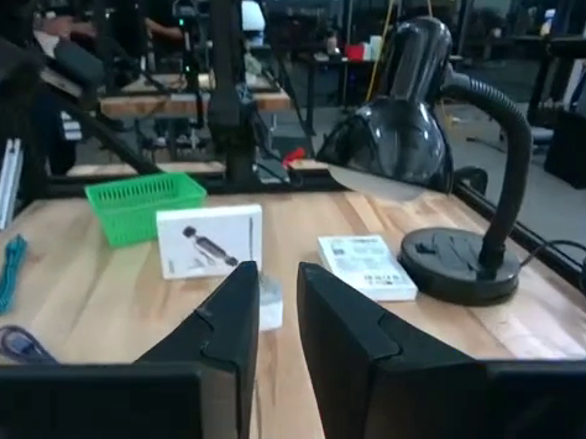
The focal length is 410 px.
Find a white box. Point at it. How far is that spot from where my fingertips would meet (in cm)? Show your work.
Where the fingertips would meet: at (285, 282), depth ≈ 10.9 cm
White box: at (208, 236), depth ≈ 45.2 cm
Ahead = object depth - fingertip depth = 45.2 - 10.9 = 34.3 cm
Right of the fingertips ≈ -5.2 cm
Down from the fingertips ≈ 0.7 cm
Total distance = sqrt(ahead^2 + right^2 + down^2) = sqrt(34.3^2 + (-5.2)^2 + 0.7^2) = 34.7 cm
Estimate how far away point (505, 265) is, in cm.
43.6
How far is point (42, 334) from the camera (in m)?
0.390
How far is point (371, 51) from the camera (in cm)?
382.9
